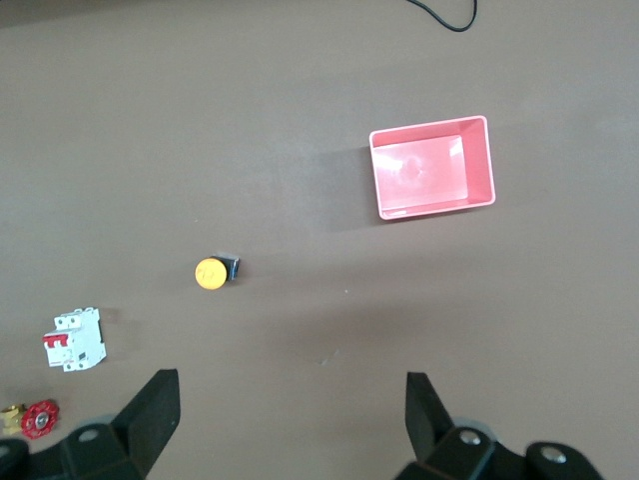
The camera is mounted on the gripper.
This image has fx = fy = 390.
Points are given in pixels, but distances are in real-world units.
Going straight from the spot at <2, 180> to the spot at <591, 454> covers 956 mm.
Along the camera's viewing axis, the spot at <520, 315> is 557 mm out.
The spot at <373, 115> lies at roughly 538 mm from the camera.
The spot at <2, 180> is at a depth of 556 mm.
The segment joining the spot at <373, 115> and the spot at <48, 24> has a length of 473 mm.
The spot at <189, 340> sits 570 mm from the camera.
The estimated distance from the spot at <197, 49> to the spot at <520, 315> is 595 mm.
